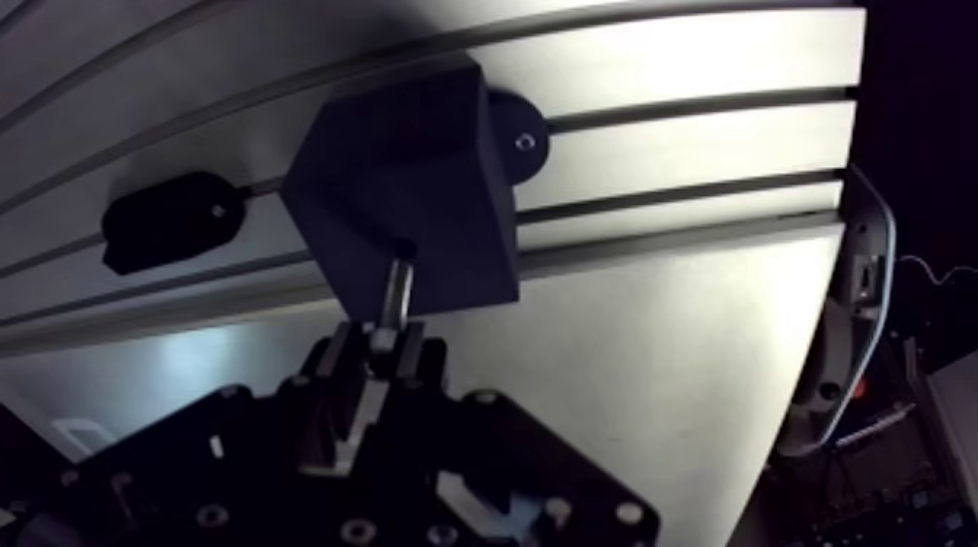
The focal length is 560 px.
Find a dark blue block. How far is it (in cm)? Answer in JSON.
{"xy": [395, 179], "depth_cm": 18.8}
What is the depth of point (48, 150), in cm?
24.9
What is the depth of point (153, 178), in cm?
26.6
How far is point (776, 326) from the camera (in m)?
0.323
